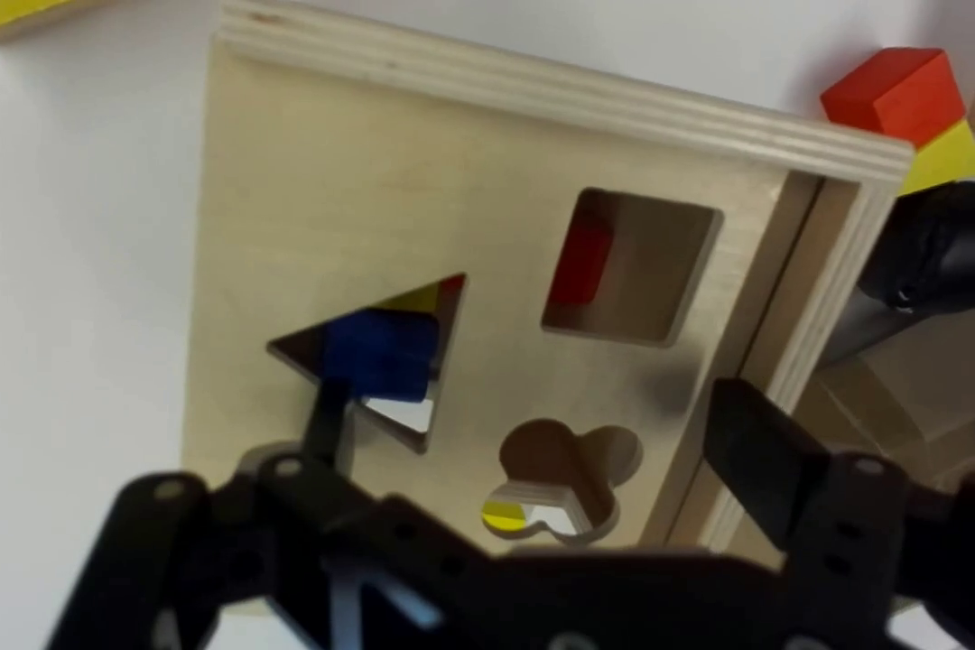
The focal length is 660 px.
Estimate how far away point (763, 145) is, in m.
0.14
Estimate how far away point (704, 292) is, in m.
0.16
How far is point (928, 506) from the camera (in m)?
0.11
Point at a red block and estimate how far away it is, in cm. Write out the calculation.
Position in the image: (897, 100)
Edge pixels: (868, 59), (927, 143)
Size in the image = sqrt((927 - 868)^2 + (143 - 59)^2) = 103 px
Physical size ≈ 4.0 cm
Distance = focal length * physical size / size in the image = 660 * 4.0 / 103 = 25.6 cm
